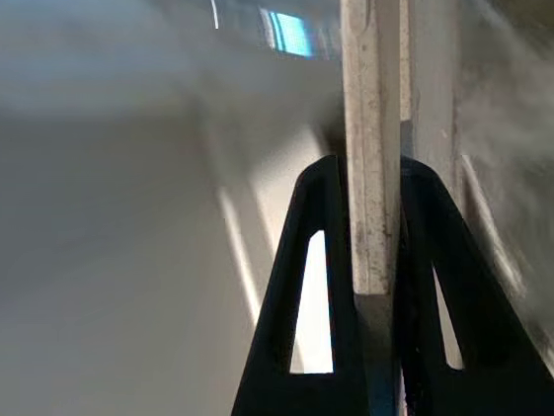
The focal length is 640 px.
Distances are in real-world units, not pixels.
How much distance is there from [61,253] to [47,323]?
0.082 meters

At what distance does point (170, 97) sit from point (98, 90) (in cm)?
9.1

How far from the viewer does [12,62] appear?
23.82 inches

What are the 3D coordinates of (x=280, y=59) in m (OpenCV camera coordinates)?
(0.005, -0.169, 0.720)

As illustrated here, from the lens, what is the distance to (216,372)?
0.781 metres

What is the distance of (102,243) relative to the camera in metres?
0.773

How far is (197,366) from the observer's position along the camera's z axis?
0.773 meters

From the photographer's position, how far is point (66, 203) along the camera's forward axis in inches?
30.27

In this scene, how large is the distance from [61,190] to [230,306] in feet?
0.828

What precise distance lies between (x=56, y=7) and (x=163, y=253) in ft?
1.150

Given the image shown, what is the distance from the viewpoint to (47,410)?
690 millimetres

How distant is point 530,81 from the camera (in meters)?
0.675

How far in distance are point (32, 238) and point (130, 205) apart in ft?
0.407

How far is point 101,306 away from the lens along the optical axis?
0.748 metres

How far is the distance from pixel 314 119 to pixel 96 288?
323 millimetres

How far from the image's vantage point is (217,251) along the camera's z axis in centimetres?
83.3

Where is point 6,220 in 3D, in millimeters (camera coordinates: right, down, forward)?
(-307, 15, 731)

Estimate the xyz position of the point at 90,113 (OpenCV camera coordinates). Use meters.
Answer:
(-0.216, -0.110, 0.741)

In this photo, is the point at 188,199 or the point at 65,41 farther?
the point at 188,199
